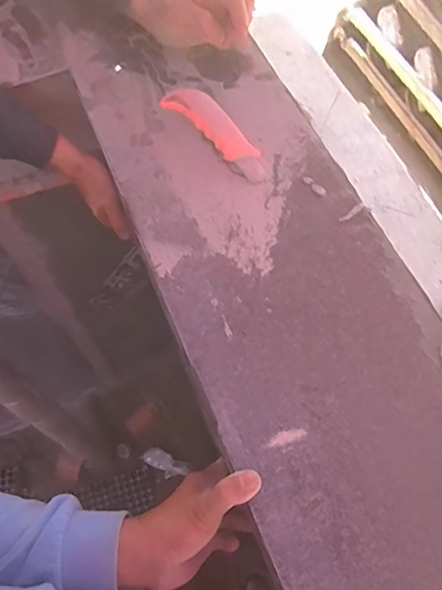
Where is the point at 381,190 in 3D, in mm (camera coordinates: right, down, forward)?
(365, -230, 1097)

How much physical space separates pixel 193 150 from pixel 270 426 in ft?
1.056

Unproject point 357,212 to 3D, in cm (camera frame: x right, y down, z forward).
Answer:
(13.7, -8.0, 48.2)

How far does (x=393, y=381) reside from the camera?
1.285ft

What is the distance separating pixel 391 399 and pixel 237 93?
0.399m

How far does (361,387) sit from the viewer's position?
15.37 inches

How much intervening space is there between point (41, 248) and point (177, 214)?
508 millimetres

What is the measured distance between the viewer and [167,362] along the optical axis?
145.8cm

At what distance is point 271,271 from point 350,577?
270mm

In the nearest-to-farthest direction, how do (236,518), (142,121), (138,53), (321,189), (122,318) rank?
(236,518), (321,189), (142,121), (138,53), (122,318)

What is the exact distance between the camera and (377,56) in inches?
92.16

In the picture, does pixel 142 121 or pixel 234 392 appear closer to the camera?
pixel 234 392

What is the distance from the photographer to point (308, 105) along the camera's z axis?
4.074 feet

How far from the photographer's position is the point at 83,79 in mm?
603

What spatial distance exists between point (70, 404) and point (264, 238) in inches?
47.47

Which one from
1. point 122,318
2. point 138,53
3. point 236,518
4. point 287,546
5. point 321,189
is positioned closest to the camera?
point 287,546

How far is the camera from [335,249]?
46.0 cm

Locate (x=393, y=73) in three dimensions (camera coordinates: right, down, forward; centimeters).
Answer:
(78.9, -99.5, 227.6)

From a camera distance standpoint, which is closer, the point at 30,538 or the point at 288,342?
the point at 30,538

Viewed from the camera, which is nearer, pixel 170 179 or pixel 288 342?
pixel 288 342

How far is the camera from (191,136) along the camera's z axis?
547 mm

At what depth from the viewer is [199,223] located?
0.483 metres

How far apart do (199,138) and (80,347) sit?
774 mm
